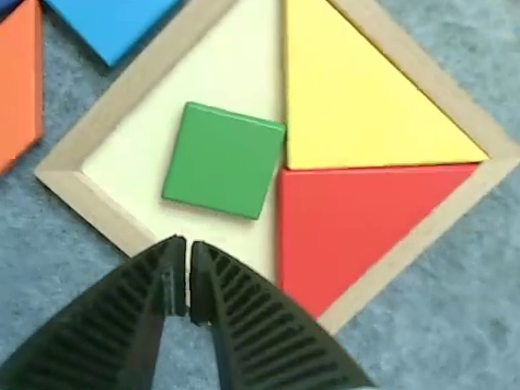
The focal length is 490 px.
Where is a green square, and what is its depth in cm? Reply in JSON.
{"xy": [224, 160], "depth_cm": 17.0}
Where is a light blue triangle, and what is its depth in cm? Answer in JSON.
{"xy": [115, 18], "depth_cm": 16.3}
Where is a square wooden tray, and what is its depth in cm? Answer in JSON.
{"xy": [176, 44], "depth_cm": 16.6}
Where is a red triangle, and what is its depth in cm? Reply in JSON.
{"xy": [350, 218], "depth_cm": 17.2}
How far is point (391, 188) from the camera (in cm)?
17.0
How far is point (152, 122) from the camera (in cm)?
17.5
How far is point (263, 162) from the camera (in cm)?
17.0
